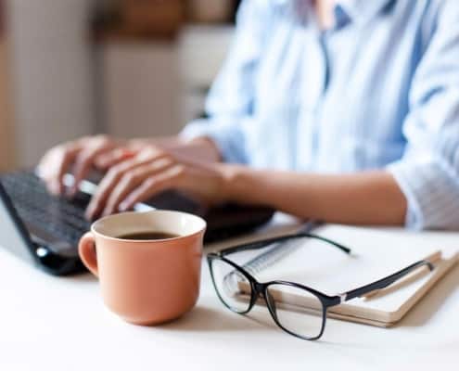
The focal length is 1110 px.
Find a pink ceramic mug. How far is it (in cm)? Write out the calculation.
Pixel: (146, 263)
Edges: (80, 244), (199, 280)
Size in the image = √((199 − 80)² + (280 − 244)²) = 124 px
Real size ≈ 9.9 cm
Depth = focal length × real size / size in the image = 1110 × 9.9 / 124 = 88.6 cm
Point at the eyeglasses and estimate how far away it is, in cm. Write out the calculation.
Pixel: (286, 294)
Edges: (212, 281), (431, 270)
Size in the image = √((431 − 212)² + (281 − 270)²) = 219 px
Real size ≈ 18.0 cm
Depth = focal length × real size / size in the image = 1110 × 18.0 / 219 = 91.2 cm
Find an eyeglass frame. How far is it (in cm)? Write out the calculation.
Pixel: (322, 296)
Edges: (210, 275), (431, 270)
Size in the image = √((431 − 210)² + (275 − 270)²) = 221 px
Real size ≈ 17.9 cm
Depth = focal length × real size / size in the image = 1110 × 17.9 / 221 = 89.9 cm
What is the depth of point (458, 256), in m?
1.034
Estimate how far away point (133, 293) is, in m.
0.879
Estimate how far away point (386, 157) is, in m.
1.272
